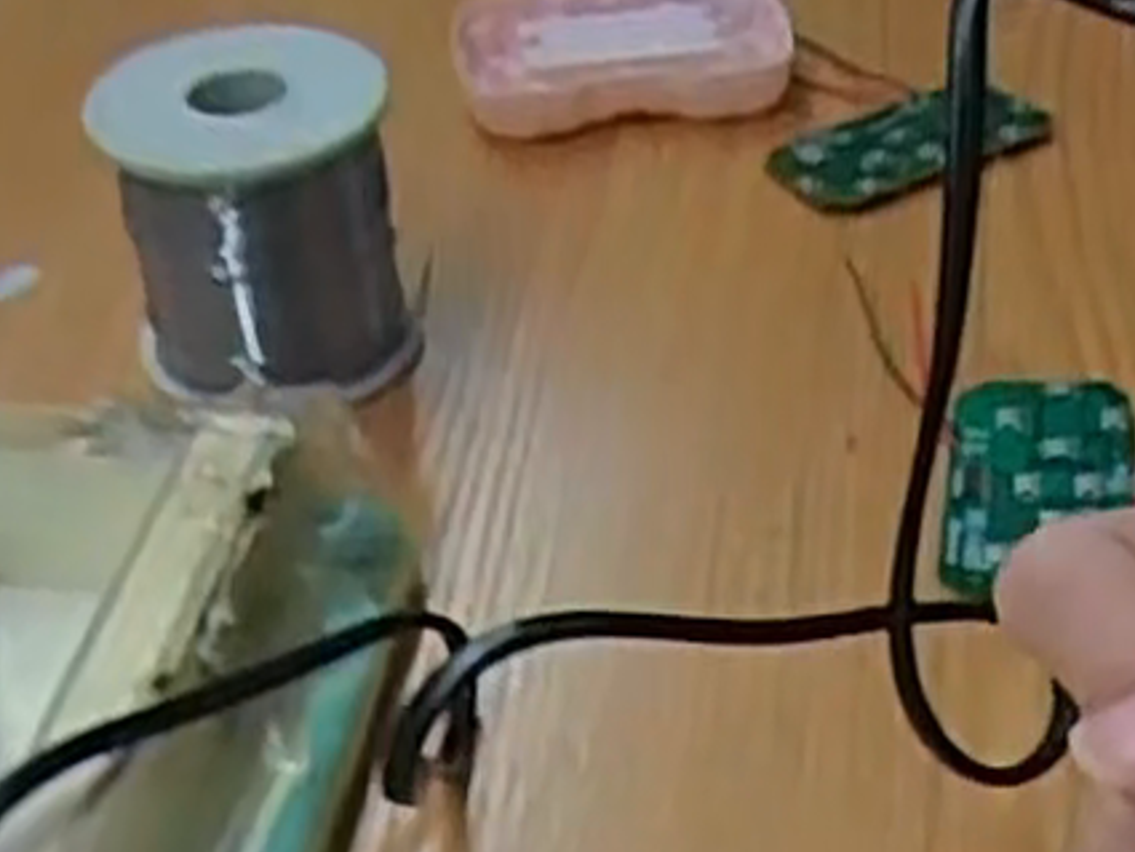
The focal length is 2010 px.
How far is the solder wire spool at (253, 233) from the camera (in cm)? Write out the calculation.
Edge pixels: (246, 23), (246, 392)
Real size ≈ 8.1 cm
Apparent size = 392 - 23 = 369 px
Distance from the camera = focal length · real size / apparent size = 2010 · 8.1 / 369 = 44.1 cm
